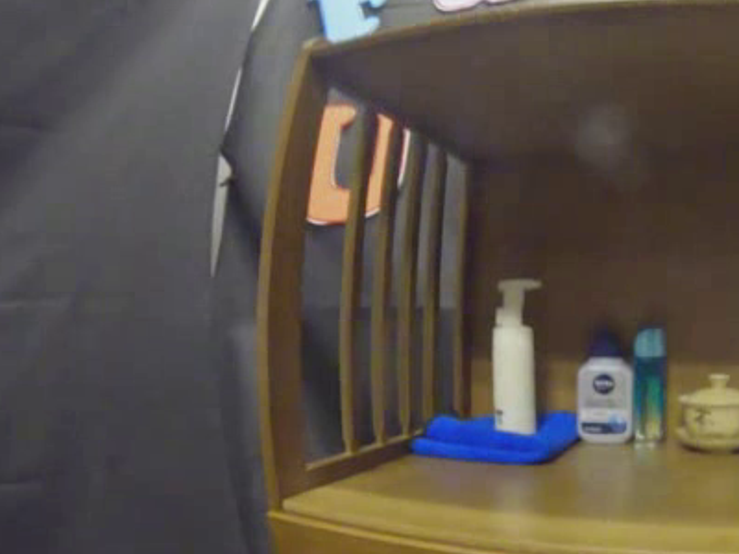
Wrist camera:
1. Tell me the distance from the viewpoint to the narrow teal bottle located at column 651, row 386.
It's roughly 55.4 centimetres from the lens.
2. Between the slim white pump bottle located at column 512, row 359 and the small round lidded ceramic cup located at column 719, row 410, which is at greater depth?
The slim white pump bottle.
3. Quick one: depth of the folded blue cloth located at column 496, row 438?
Approximately 53.2 centimetres.
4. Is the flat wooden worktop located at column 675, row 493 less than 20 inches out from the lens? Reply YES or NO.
YES
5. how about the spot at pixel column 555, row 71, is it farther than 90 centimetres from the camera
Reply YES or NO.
NO
